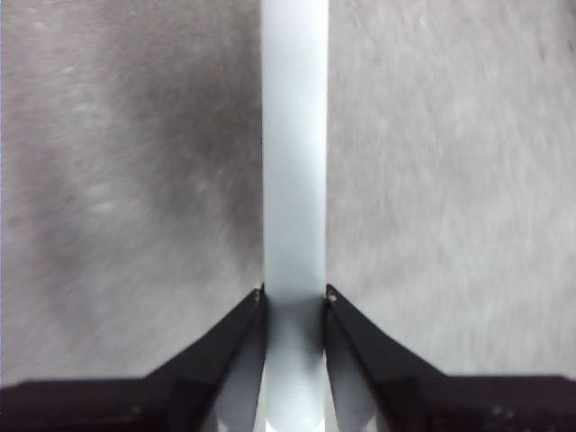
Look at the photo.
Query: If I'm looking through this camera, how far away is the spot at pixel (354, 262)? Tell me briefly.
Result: 24.0 cm from the camera.
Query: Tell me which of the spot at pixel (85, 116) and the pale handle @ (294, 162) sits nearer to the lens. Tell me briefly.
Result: Going with the pale handle @ (294, 162).
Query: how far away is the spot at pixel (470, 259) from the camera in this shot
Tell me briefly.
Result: Around 25.3 cm.
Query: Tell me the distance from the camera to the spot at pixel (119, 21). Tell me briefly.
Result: Somewhere near 23.8 cm.
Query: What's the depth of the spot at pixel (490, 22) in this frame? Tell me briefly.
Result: Somewhere near 28.2 cm.
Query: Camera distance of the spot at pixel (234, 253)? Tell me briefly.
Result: About 22.9 cm.
